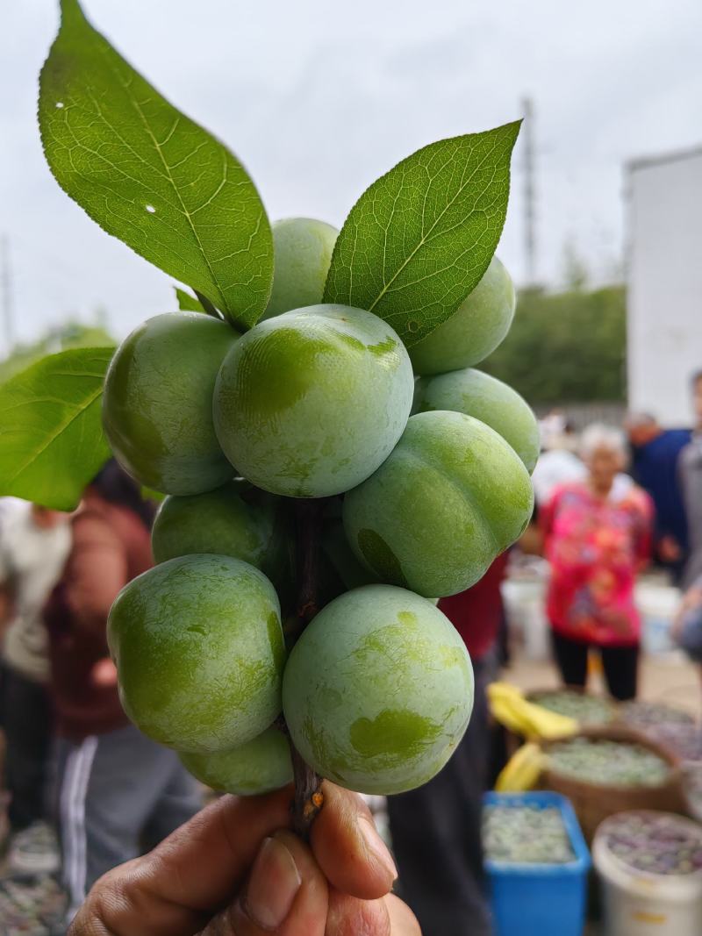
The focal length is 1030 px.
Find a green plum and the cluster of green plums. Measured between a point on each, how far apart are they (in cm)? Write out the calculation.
Green plum: at (378, 689), depth ≈ 21.8 cm
Cluster of green plums: at (375, 514), depth ≈ 22.5 cm
Offset in the image plane ≈ 3.7 cm
Depth offset = 22.5 − 21.8 = 0.7 cm
Distance = √(offset in the image plane² + depth offset²) = √(3.7² + 0.7²) = 3.8 cm
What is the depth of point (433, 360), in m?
0.237
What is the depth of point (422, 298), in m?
0.229
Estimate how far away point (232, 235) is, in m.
0.224
